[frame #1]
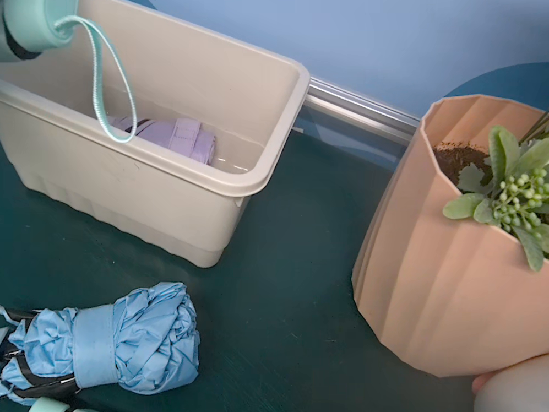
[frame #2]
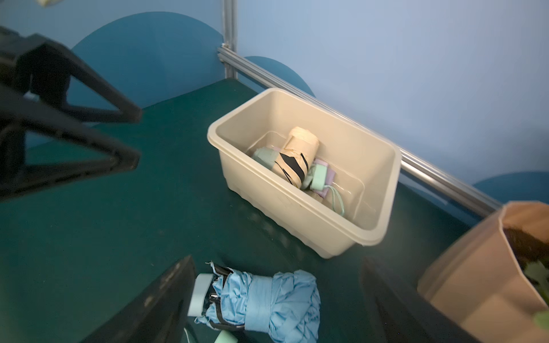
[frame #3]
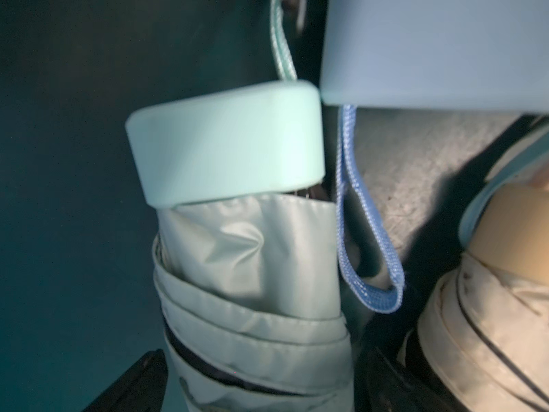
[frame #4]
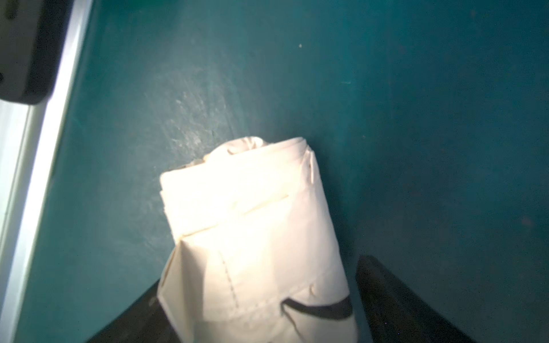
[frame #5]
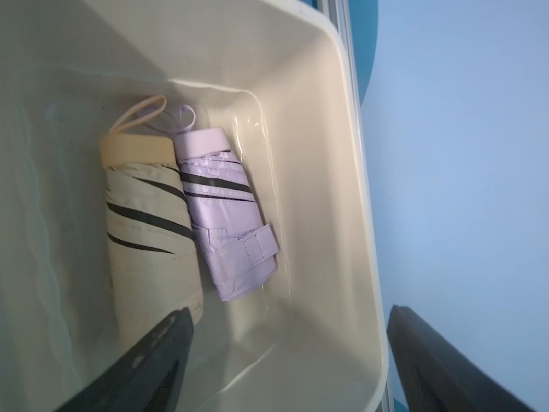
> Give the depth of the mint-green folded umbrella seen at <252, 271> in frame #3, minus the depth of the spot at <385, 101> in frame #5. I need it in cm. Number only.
-23.0
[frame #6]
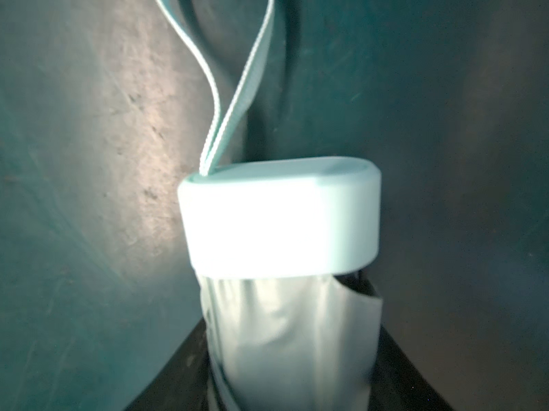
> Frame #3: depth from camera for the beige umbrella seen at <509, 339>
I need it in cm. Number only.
6.0
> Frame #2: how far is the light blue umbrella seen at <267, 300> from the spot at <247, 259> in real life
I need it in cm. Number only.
8.9
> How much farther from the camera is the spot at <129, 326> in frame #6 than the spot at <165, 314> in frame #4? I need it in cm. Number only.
4.3
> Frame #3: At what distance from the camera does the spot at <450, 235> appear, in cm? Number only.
8.6
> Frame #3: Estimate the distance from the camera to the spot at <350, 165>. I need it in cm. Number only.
7.4
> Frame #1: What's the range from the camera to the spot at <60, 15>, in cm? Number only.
18.8
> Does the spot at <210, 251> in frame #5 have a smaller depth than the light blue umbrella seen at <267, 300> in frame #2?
Yes.
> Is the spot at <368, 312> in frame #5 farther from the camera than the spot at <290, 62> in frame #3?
Yes.
